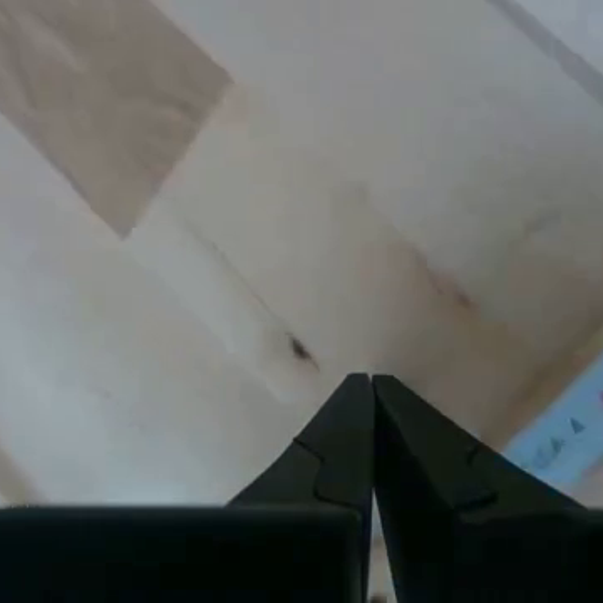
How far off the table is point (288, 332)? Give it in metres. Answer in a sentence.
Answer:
It's 0.000m up.
